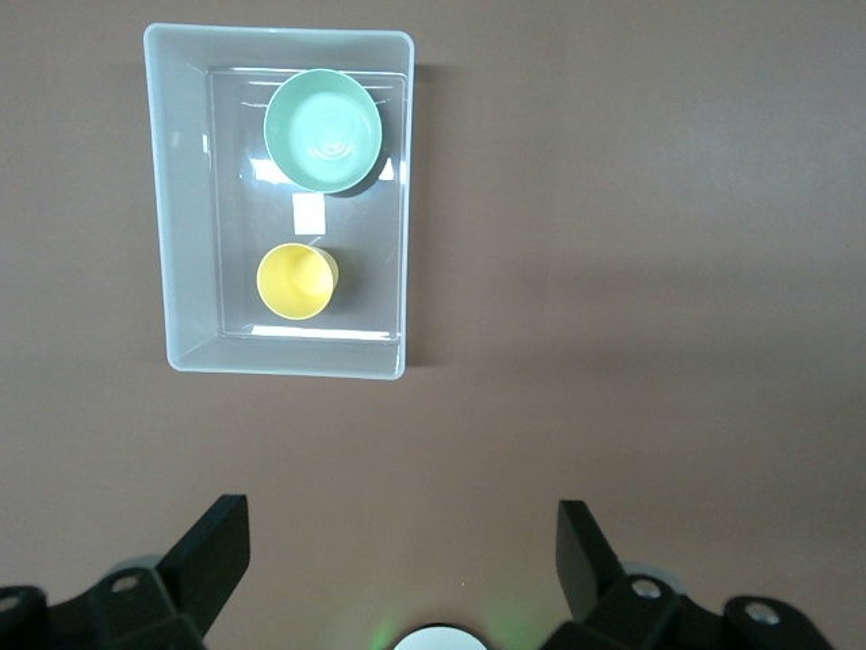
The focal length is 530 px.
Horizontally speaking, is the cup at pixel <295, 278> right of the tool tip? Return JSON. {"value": false}
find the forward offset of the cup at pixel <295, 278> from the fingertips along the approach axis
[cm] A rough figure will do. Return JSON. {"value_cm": 40}
